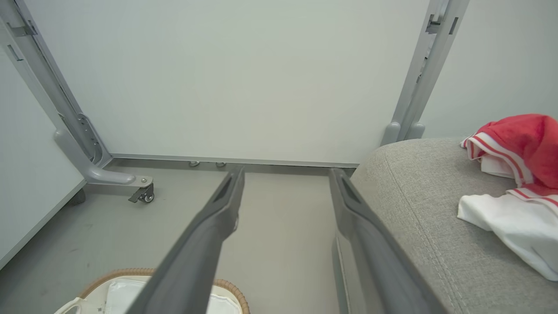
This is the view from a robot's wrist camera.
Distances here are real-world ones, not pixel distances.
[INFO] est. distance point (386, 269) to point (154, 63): 666 millimetres.
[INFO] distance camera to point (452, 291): 182 millimetres.
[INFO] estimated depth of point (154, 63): 551 millimetres.
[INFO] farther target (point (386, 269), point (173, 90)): Point (173, 90).
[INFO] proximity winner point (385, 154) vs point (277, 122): Point (385, 154).
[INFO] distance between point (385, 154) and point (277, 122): 349 millimetres.
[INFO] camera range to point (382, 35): 481 millimetres.
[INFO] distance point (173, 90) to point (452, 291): 682 millimetres.
